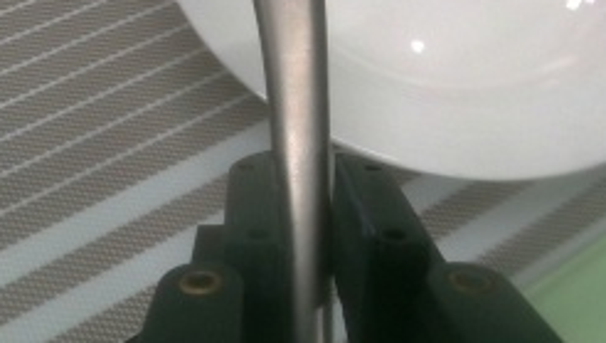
please estimate depth for the spot at pixel column 358, row 136
Roughly is fine.
=> Close to 16 cm.
Say the depth of the spot at pixel column 599, row 18. Roughly is fine.
=> Looks like 21 cm.
Does the gap between the lens and the spot at pixel column 75, row 156 exceed 10 cm? (yes/no)
=> Yes.
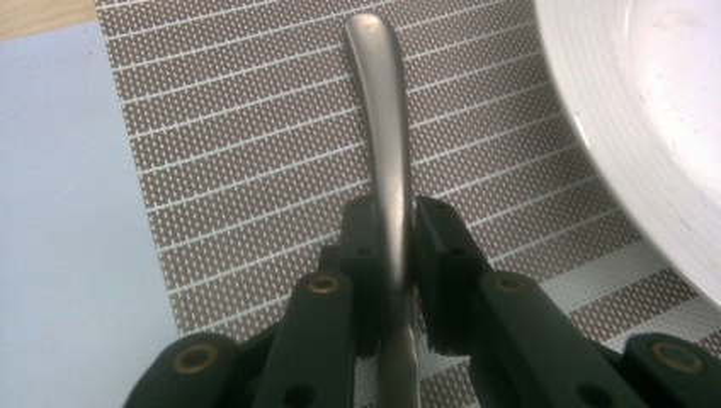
please estimate depth for the spot at pixel column 16, row 155
Roughly is fine.
=> Close to 11 cm.
Say the depth of the spot at pixel column 145, row 162. Roughly is fine.
=> Looks like 11 cm.
Does the gap between the lens and the spot at pixel column 82, row 143 exceed 20 cm? (yes/no)
=> No.
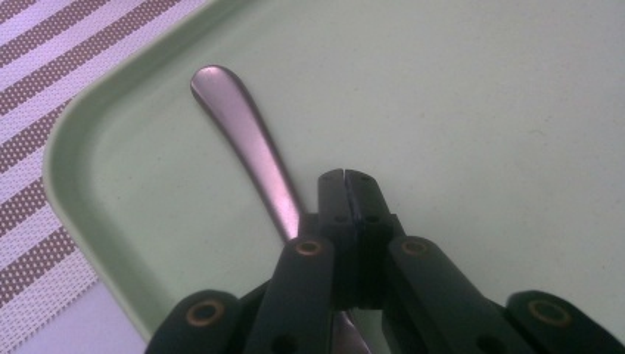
please estimate depth for the spot at pixel column 304, row 272
Roughly is fine.
=> Close to 6 cm.
Say the depth of the spot at pixel column 559, row 86. Roughly is fine.
=> Looks like 13 cm.
Does the gap between the lens and the spot at pixel column 494, row 294 exceed 6 cm? (yes/no)
=> Yes.
